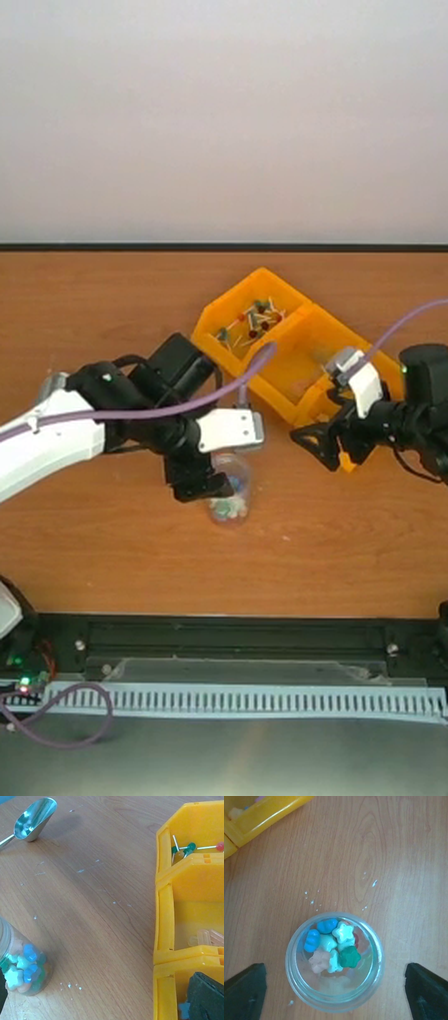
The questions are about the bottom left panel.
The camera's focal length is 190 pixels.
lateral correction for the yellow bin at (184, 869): right by 10.6 centimeters
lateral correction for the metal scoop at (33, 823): left by 15.3 centimeters
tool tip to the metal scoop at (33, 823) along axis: 40.7 centimeters
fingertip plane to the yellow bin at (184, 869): 16.8 centimeters
